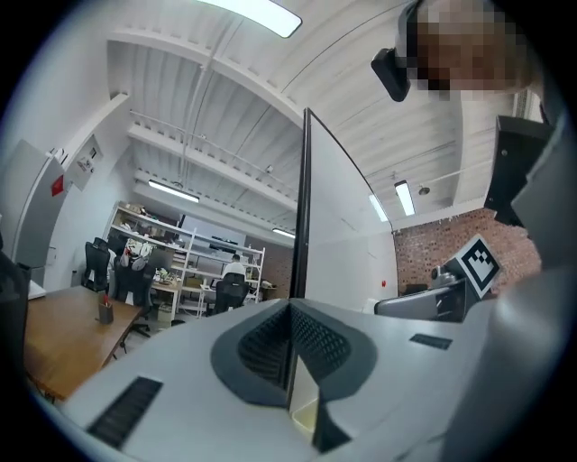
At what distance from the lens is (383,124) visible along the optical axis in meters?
1.395

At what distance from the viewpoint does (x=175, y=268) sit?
104.90 inches

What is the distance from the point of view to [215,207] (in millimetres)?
4011

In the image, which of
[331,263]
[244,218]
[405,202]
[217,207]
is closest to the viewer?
[331,263]

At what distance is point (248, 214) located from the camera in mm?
4773

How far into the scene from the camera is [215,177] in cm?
295.0

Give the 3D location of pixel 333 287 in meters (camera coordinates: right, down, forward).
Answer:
(0.092, 0.122, 0.264)

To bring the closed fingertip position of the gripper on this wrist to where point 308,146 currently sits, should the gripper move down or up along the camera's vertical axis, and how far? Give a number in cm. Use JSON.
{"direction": "up", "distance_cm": 27.0}

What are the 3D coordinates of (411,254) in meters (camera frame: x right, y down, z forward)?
(3.283, 0.688, 2.887)

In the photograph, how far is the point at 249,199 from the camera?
3.871m

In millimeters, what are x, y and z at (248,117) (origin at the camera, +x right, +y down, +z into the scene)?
(-572, -1576, 1562)

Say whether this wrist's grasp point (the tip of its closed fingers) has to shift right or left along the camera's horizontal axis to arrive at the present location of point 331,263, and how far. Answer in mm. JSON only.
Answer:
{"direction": "right", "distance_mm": 82}

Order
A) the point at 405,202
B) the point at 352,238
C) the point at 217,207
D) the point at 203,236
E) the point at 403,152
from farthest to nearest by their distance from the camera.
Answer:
the point at 217,207, the point at 203,236, the point at 405,202, the point at 403,152, the point at 352,238

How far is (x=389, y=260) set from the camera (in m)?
0.826

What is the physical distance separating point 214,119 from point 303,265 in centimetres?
244.4

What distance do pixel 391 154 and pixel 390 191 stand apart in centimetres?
113.7

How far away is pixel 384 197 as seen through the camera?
9.517 feet

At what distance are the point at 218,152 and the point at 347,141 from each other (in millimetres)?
2262

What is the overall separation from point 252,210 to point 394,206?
433.2cm

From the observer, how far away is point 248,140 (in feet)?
6.364

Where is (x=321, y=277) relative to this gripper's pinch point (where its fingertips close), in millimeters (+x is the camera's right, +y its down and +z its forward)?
(53, 37, 133)

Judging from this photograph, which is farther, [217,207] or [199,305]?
[217,207]

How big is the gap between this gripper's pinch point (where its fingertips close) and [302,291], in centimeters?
10.4

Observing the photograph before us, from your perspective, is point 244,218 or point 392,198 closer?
point 392,198

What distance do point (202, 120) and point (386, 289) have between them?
288.0cm

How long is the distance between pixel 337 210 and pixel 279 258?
6201mm
